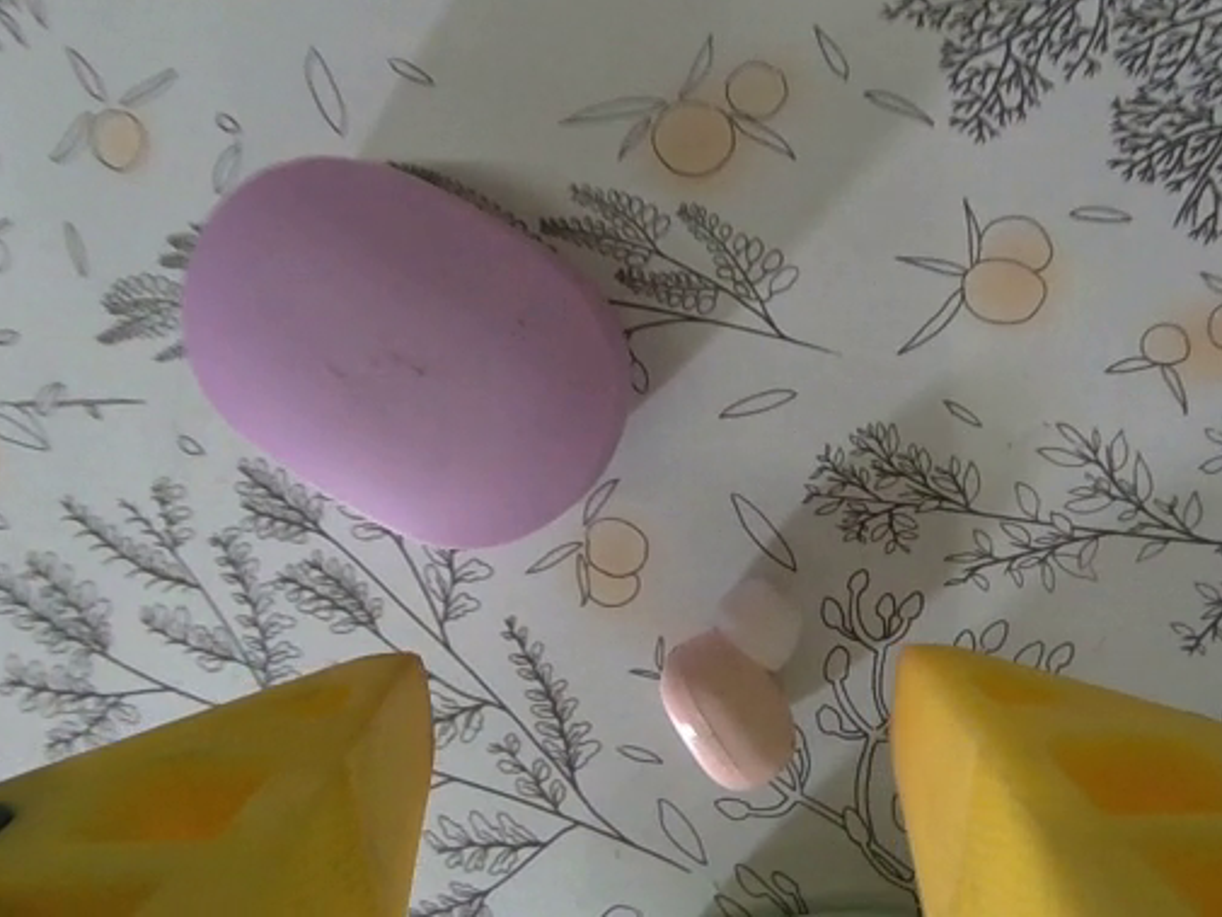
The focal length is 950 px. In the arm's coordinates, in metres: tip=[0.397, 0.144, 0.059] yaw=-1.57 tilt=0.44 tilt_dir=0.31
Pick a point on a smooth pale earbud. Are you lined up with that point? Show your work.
Smooth pale earbud: at (722, 707)
Spot straight below the gripper: (701, 573)
Offset right in the picture ≈ 0.003 m
Offset up in the picture ≈ -0.014 m
Picture right, in the arm's axes = (cos(yaw), sin(yaw)) = (cos(-1.57), sin(-1.57)) = (0.001, -1.000)
Picture up, in the arm's axes = (-sin(yaw), cos(yaw)) = (1.000, 0.001)
Move = offset right × picture right + offset up × picture up = 0.003 × (0.001, -1.000) + (-0.014) × (1.000, 0.001) = (-0.014, -0.003) m
New position = tip + move = (0.397, 0.144) + (-0.014, -0.003) = (0.383, 0.141) m
Length of the move = √((-0.014)² + (-0.003)²) = 0.014 m
Lined up (within 0.02 m)? 0.014 < 0.02, so yes
